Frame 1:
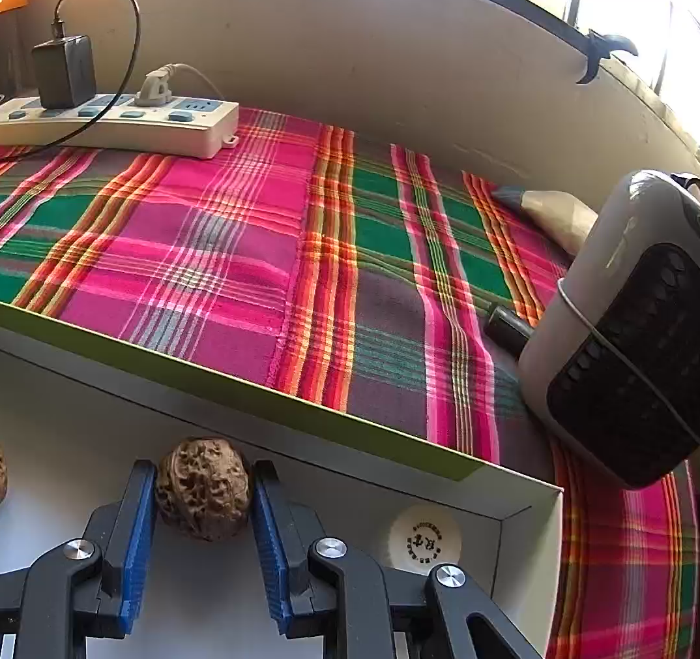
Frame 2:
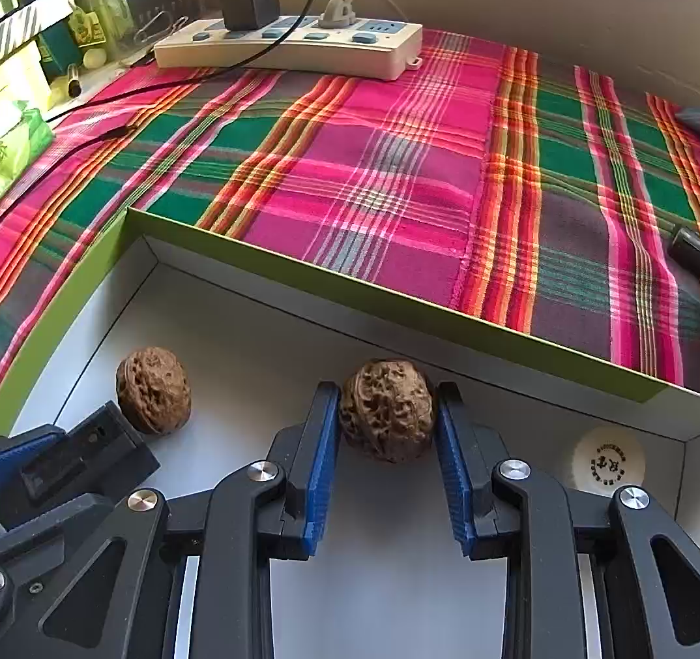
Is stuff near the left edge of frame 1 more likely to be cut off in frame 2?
no
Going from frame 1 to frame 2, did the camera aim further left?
yes
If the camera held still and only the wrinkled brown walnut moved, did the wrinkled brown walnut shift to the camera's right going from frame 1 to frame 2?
yes
